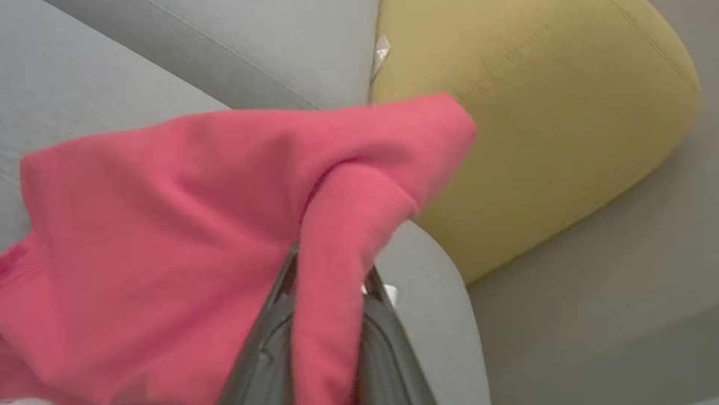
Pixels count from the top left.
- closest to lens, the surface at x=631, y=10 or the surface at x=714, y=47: The surface at x=631, y=10
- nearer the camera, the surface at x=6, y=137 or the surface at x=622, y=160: The surface at x=6, y=137
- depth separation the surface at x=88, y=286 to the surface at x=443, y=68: 40.3 centimetres
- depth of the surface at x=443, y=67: 53.1 centimetres
